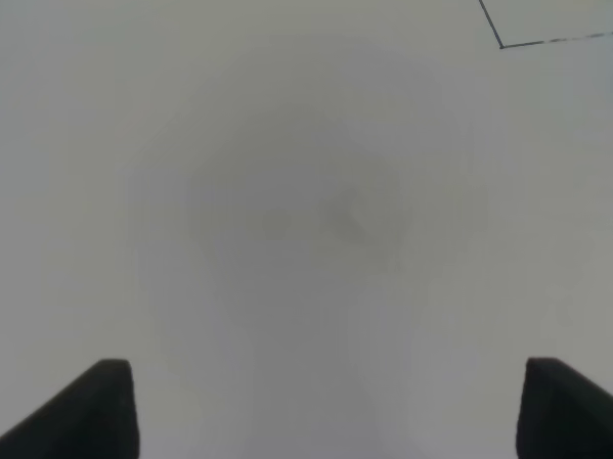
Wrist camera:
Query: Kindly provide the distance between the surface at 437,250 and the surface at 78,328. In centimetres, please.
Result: about 23.1 centimetres
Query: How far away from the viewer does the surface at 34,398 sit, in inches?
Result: about 14.4 inches
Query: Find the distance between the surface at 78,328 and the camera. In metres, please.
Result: about 0.390 metres
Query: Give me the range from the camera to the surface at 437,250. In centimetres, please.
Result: about 40.3 centimetres
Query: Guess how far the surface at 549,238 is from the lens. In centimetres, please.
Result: about 40.2 centimetres
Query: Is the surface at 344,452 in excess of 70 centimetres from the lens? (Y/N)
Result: N
